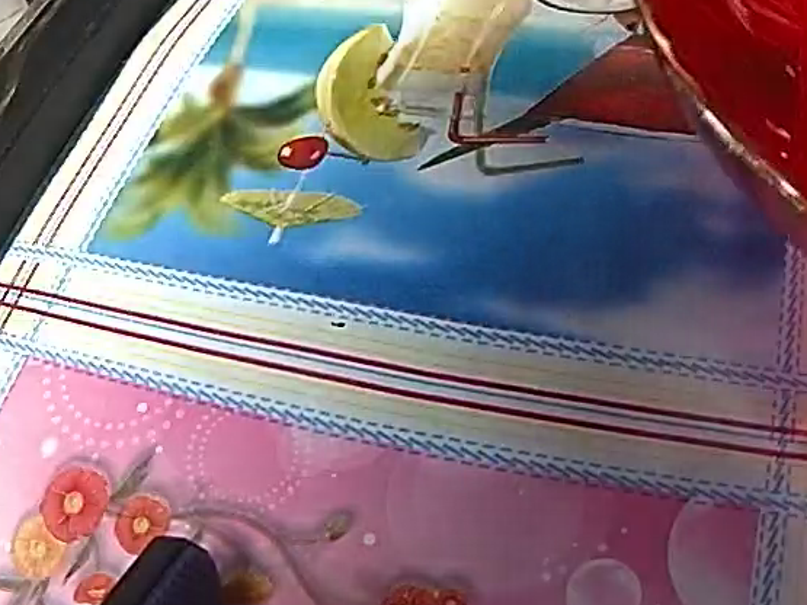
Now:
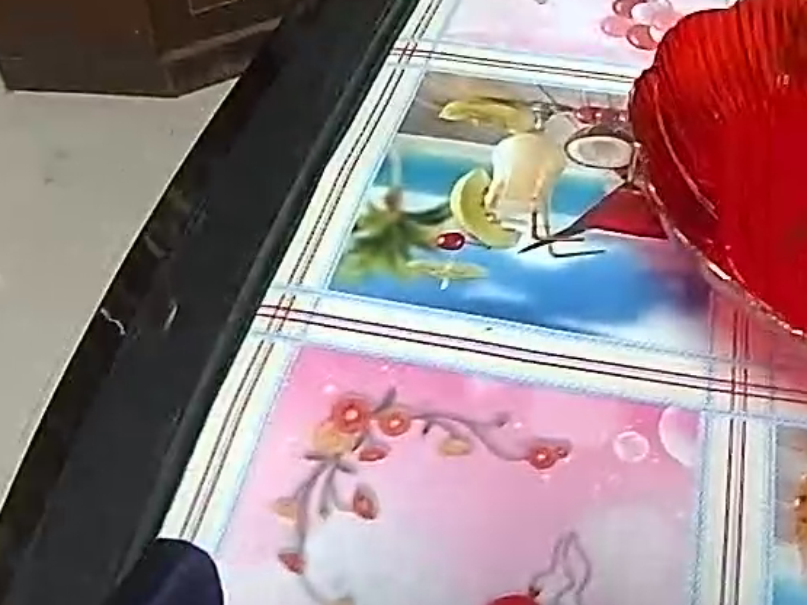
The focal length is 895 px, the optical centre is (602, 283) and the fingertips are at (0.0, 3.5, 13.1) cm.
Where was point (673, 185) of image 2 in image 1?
[712, 27]
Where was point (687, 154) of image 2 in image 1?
out of view
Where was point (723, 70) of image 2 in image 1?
out of view
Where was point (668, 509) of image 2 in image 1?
out of view
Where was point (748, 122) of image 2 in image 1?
out of view
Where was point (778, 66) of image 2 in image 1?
out of view
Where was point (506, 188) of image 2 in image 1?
[418, 53]
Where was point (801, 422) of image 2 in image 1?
out of view
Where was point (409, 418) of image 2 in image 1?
[167, 516]
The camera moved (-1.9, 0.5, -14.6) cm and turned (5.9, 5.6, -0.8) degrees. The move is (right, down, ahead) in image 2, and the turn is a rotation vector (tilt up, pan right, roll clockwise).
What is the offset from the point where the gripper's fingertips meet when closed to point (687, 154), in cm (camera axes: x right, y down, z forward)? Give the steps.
Match in image 1: out of view, so can't triangulate
Depth by eye: about 29.4 cm
Right of the camera = (x - centre x) * depth / focal length = (687 - 602) * 29.4 / 895 = 2.8 cm
Down from the camera = (y - centre y) * depth / focal length = (154 - 283) * 29.4 / 895 = -4.2 cm
Offset = (right, down, depth) - fingertips = (2.8, -4.2, 29.4) - (0.0, 3.5, 13.1) = (2.8, -7.7, 16.3) cm
Is that point where the fingertips would close? no
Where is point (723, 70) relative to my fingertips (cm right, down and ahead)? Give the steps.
Match in image 1: out of view, so can't triangulate
Depth by eye: about 32.6 cm
Right of the camera: about 4.5 cm
Down from the camera: about -8.0 cm
Offset = (right, down, depth) - fingertips = (4.5, -8.0, 32.6) - (0.0, 3.5, 13.1) = (4.5, -11.5, 19.5) cm
Is that point where the fingertips would close? no
